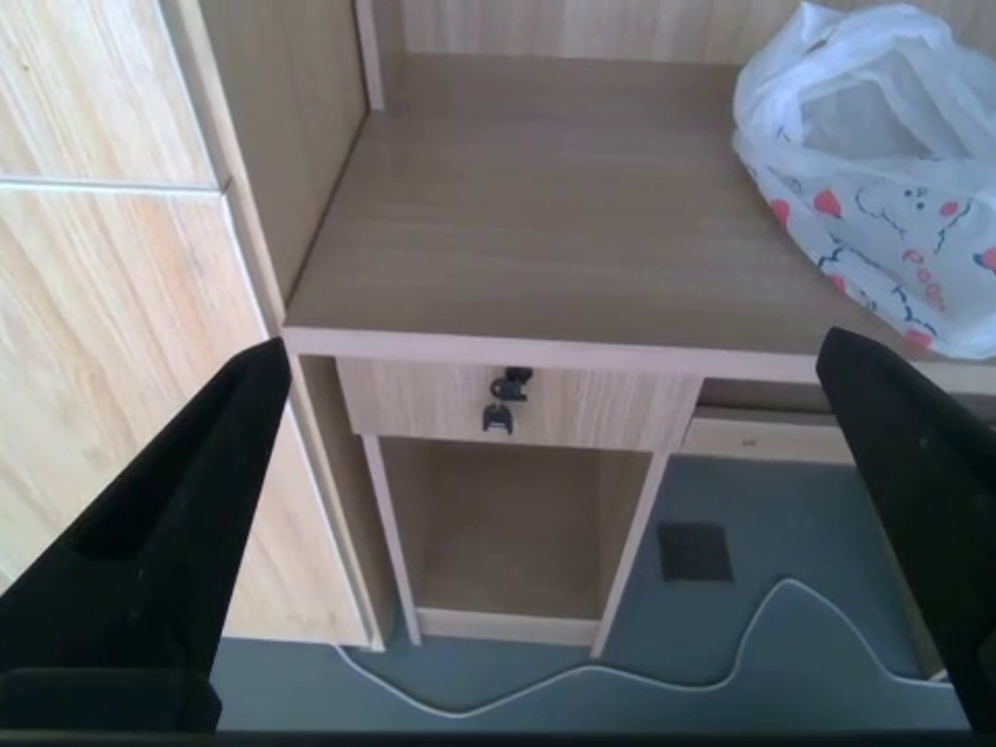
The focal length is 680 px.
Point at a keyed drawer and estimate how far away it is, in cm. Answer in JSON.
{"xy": [420, 401], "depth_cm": 56.9}
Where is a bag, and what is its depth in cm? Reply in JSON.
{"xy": [891, 225], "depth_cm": 49.1}
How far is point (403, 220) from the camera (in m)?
0.584
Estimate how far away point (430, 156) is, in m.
0.646
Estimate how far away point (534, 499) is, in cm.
106.0
